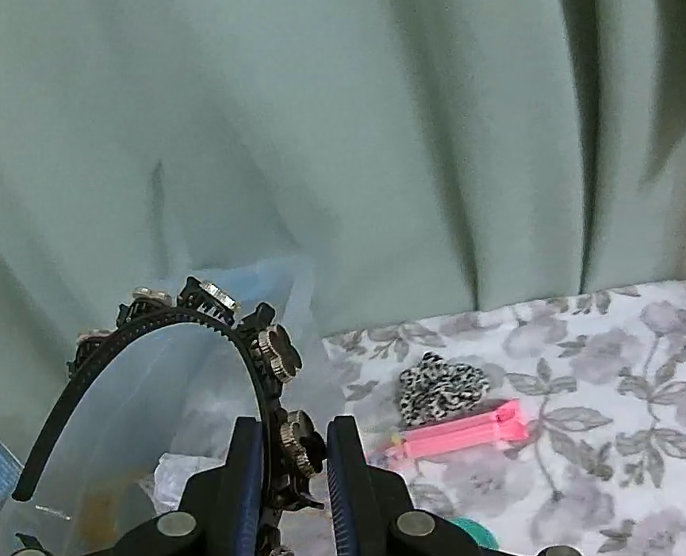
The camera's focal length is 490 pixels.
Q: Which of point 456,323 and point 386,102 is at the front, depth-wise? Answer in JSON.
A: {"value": "point 386,102"}
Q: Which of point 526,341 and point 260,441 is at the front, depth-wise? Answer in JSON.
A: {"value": "point 260,441"}
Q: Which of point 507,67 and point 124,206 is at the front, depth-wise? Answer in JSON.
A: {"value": "point 507,67"}
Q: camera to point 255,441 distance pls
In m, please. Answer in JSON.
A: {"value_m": 0.105}
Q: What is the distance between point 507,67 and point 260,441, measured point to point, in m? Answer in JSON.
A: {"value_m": 0.298}
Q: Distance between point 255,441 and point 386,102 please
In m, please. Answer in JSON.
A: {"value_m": 0.333}
